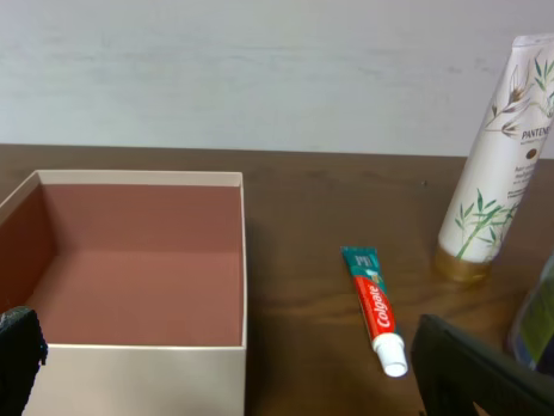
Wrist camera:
* **the white leaf-printed tube located at (x=525, y=102)_width:** 2.0 inches
* **the toothpaste tube located at (x=361, y=257) depth:** 14.7 inches
* **the white leaf-printed tube located at (x=525, y=102)-the box closer to camera:** The white leaf-printed tube
* **the white leaf-printed tube located at (x=525, y=102) overall length:** 8.2 inches
